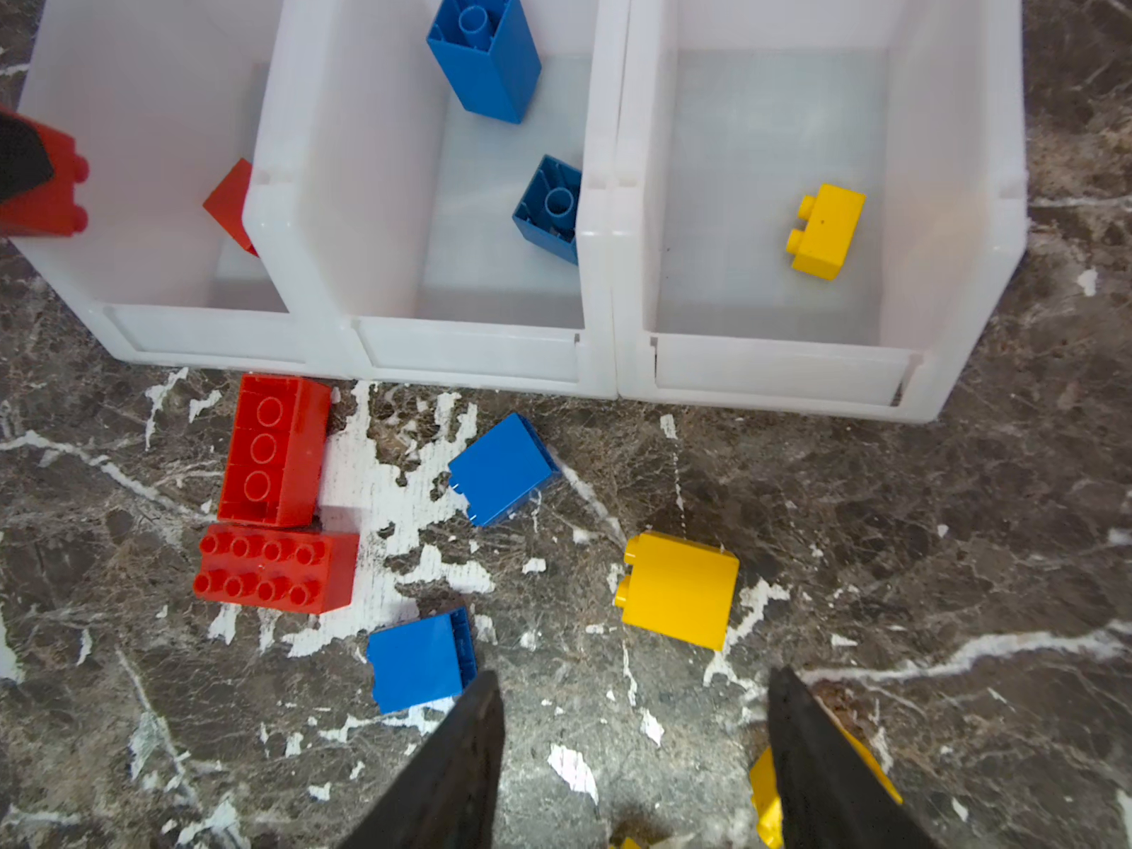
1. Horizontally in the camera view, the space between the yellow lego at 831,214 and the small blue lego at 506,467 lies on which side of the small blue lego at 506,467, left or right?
Right
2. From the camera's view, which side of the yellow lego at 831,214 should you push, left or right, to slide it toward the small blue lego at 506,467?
Right
